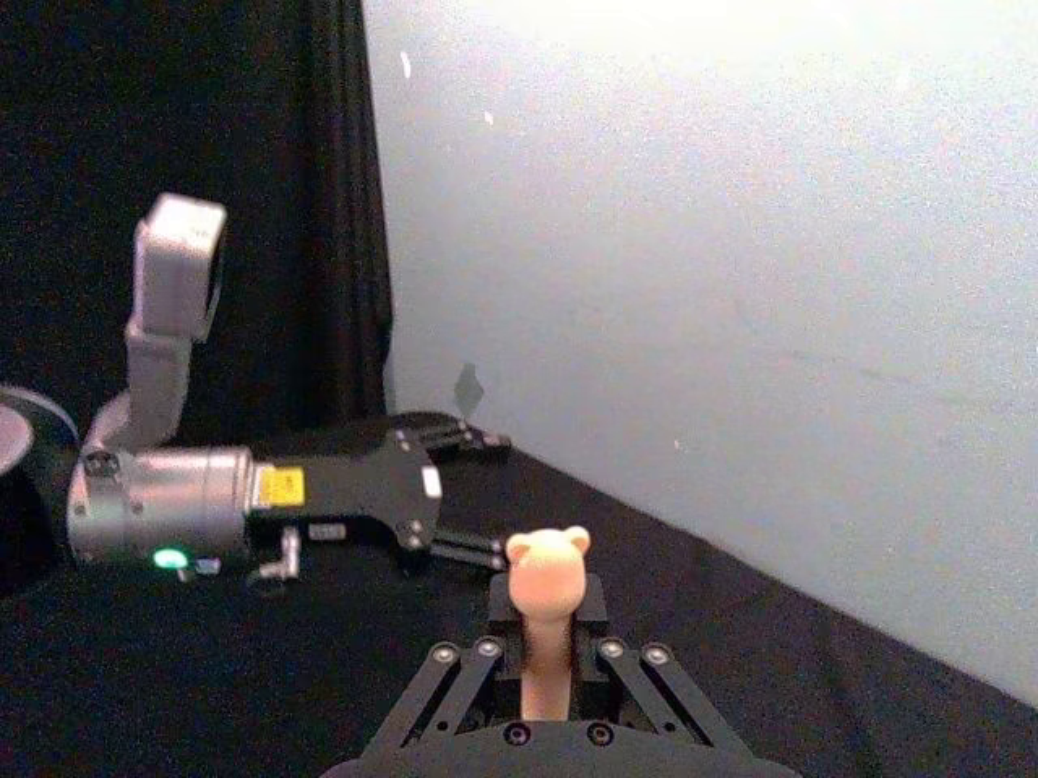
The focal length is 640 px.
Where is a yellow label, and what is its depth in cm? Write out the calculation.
Position in the image: (283, 485)
Endpoints: (260, 487), (304, 487)
Size in the image = 304 - 260 = 44 px
Real size ~ 2.1 cm
Distance from the camera = focal length * real size / size in the image = 640 * 2.1 / 44 = 30.5 cm
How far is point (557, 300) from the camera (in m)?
0.666
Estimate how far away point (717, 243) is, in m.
0.505
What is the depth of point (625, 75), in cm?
54.9
